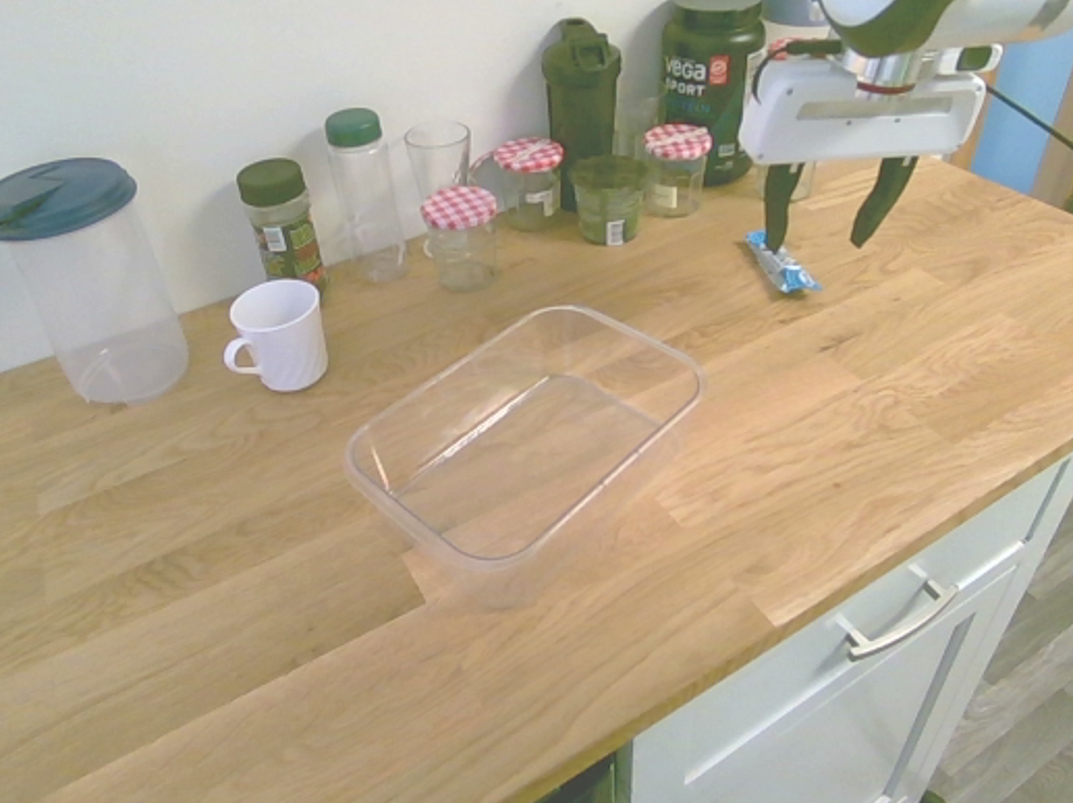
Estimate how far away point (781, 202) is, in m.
0.70
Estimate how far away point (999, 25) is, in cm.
49.2
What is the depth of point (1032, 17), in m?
0.49
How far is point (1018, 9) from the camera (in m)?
0.48
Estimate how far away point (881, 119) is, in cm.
65.6
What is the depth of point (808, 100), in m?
0.64
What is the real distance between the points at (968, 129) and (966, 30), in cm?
21.6
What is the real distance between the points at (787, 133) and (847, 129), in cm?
5.2
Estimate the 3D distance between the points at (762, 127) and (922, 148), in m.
0.15
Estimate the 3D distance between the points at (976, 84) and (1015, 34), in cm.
14.6
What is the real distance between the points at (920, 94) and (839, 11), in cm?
19.9
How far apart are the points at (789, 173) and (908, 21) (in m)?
0.22
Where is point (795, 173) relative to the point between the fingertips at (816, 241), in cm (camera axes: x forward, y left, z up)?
-6.7, 4.2, 5.1
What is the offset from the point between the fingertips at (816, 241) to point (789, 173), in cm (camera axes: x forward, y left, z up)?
-6.9, 4.8, 5.0
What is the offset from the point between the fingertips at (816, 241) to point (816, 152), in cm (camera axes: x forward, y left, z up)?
-8.5, 3.1, 6.4
